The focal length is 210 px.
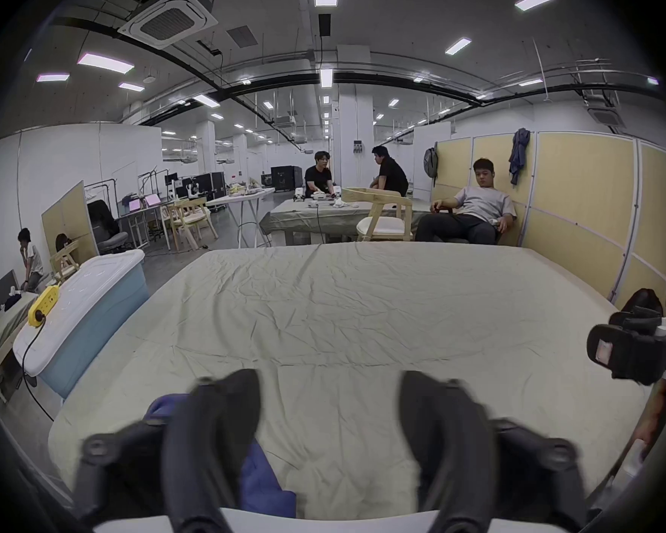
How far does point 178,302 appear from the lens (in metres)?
0.578

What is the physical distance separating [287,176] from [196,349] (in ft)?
25.262

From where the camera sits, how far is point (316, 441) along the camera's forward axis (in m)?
0.249

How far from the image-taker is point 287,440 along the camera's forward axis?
248 mm

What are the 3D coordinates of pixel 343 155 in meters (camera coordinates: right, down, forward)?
(0.327, -3.316, 5.863)

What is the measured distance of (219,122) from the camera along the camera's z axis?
591.8cm

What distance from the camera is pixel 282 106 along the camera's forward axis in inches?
242.00

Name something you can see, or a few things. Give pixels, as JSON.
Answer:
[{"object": "blue bin", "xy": [87, 307]}, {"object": "yellow power strip", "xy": [45, 311]}]

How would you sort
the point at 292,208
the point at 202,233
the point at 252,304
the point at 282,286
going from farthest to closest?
1. the point at 202,233
2. the point at 292,208
3. the point at 282,286
4. the point at 252,304

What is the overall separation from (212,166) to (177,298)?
738.3 centimetres

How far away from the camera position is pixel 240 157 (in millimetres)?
6522

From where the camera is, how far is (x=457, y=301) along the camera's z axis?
1.846 feet

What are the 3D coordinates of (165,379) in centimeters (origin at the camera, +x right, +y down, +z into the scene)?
(-35.5, 23.4, 31.9)

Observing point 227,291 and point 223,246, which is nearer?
point 227,291

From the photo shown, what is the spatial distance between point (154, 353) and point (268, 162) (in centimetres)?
789.6

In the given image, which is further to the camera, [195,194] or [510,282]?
[195,194]

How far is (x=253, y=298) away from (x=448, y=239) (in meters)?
1.453

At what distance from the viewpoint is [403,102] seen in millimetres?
5908
